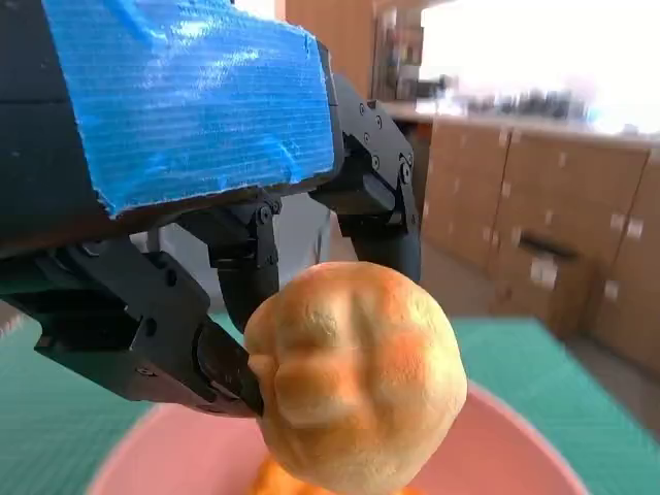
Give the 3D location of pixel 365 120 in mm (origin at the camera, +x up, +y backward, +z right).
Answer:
(37, -115, 10)

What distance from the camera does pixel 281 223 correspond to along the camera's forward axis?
105.8cm

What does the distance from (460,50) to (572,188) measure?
1.416 metres

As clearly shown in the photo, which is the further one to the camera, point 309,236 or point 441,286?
point 441,286

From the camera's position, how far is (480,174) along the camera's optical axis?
2323 millimetres

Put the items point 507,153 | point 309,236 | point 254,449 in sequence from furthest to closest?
point 507,153
point 309,236
point 254,449

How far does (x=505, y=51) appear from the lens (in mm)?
2358

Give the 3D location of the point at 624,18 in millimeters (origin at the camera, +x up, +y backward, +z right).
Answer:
(1009, -1743, 1284)

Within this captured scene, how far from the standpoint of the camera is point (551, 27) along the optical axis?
2.062 metres

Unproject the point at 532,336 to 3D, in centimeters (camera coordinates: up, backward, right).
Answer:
(-9.9, -46.0, 23.4)

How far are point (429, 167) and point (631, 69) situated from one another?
1225mm

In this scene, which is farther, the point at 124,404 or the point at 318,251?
the point at 318,251

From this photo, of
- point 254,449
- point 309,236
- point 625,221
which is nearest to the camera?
point 254,449

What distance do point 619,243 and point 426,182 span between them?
1.416 meters

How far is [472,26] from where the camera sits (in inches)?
100.81

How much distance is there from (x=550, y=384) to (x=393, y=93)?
3.201 m

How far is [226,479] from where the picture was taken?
0.219 metres

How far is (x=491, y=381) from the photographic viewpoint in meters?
0.379

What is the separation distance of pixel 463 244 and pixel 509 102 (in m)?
0.880

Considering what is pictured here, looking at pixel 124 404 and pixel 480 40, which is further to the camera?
pixel 480 40

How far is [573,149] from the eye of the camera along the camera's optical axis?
1.782 m

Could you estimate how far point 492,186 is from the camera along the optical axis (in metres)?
2.244

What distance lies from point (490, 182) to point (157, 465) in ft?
7.696
